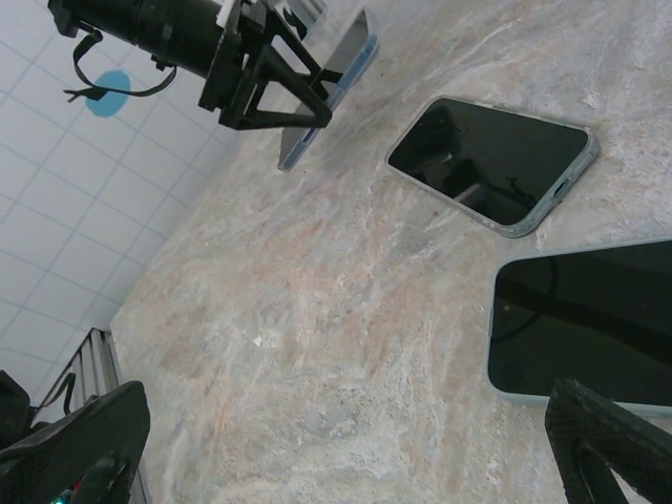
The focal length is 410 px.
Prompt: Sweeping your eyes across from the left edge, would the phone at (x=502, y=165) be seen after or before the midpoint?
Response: after

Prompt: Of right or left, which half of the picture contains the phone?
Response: right

